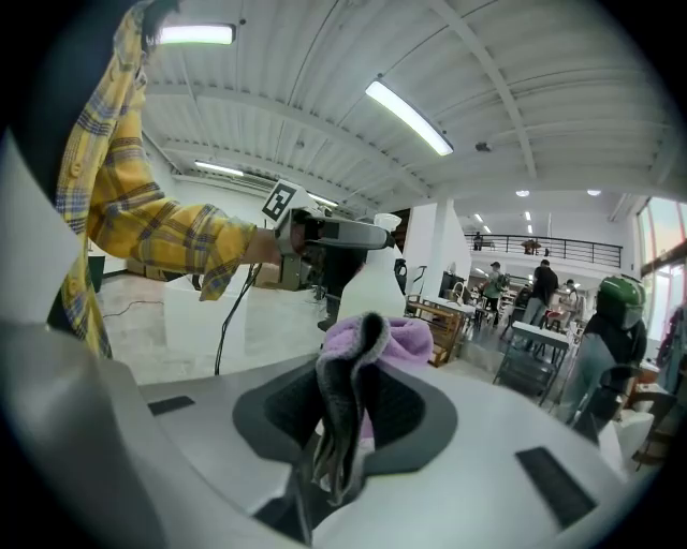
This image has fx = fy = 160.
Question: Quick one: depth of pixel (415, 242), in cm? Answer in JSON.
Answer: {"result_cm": 335.0}

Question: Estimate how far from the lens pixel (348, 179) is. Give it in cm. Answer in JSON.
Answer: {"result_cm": 326.4}

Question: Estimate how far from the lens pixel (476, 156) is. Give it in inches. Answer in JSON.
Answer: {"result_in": 61.7}

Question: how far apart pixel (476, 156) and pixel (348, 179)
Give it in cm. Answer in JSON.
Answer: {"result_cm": 248.3}

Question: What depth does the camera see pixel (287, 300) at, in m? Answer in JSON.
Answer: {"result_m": 3.181}

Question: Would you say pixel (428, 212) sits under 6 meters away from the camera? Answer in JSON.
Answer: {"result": true}

